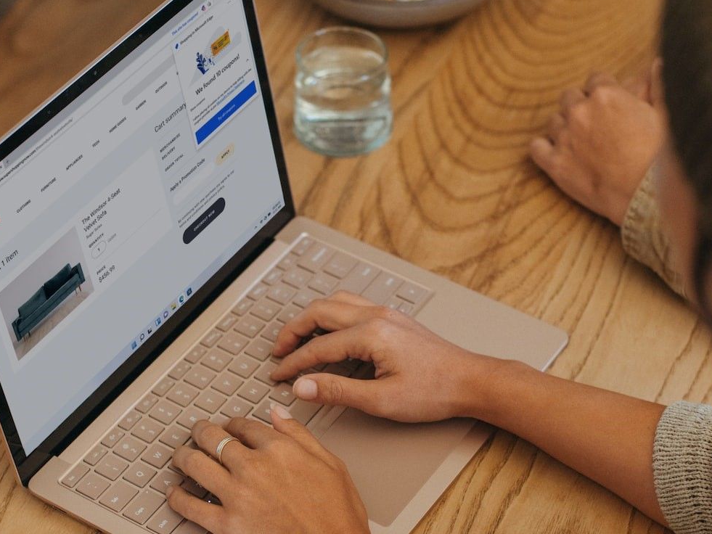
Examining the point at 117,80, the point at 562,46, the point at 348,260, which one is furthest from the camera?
the point at 562,46

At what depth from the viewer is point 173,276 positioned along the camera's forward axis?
0.93 m

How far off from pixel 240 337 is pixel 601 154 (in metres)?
0.41

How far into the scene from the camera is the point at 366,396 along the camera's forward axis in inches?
34.3

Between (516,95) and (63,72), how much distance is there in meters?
0.65

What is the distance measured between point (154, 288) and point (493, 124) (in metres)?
0.46

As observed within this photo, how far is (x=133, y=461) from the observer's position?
87 centimetres

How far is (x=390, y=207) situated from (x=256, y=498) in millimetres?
395

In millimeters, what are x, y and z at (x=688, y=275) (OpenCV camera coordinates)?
(173, 4, 555)

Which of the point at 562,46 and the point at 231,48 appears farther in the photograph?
the point at 562,46

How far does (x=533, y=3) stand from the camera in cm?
135

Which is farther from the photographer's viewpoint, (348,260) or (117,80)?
(348,260)

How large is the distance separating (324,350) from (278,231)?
0.18m

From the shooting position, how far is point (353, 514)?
0.79 meters

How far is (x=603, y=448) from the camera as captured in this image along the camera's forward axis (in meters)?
0.85

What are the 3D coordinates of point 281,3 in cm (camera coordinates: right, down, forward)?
(-9, -32, 134)

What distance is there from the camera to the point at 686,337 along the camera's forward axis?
97 centimetres

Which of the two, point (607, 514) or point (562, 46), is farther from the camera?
point (562, 46)

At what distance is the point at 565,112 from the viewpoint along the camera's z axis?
3.76ft

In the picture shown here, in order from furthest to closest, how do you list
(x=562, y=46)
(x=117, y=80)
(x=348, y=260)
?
(x=562, y=46) > (x=348, y=260) > (x=117, y=80)

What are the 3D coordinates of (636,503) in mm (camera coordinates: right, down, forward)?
(222, 187, 844)

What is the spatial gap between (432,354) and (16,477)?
34 centimetres

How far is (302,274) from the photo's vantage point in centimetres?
101
